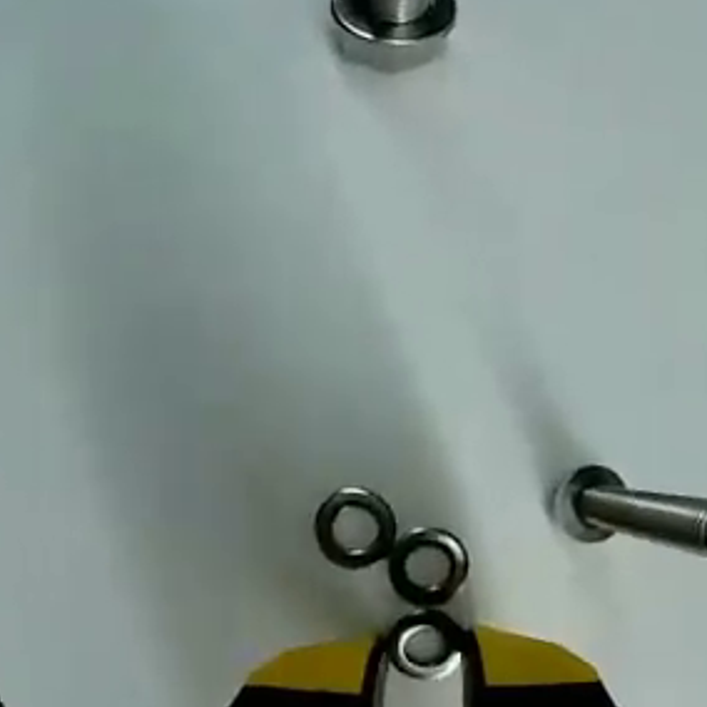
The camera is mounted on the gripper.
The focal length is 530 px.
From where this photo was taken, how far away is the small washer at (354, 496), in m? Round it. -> approx. 0.12m
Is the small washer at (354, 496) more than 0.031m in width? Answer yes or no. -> no
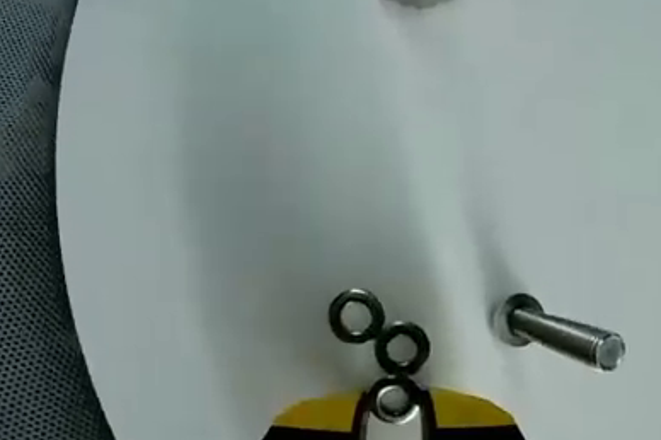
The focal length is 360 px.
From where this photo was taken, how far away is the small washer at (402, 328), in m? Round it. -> approx. 0.12m
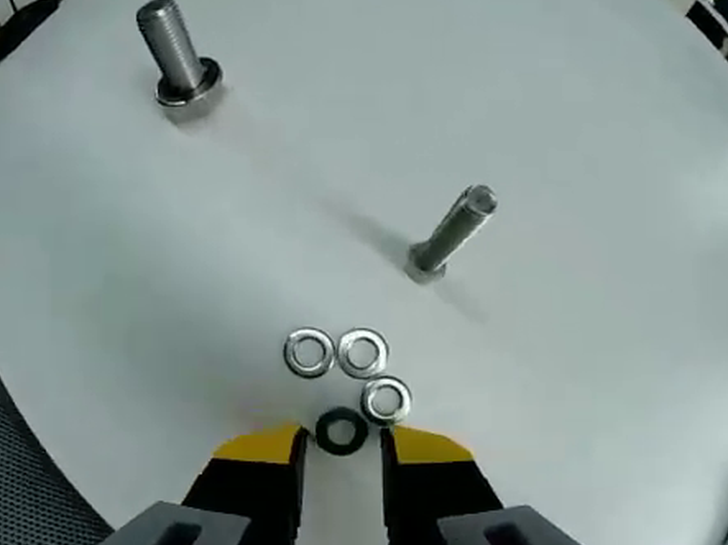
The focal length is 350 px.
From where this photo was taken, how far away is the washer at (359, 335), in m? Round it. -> approx. 0.13m
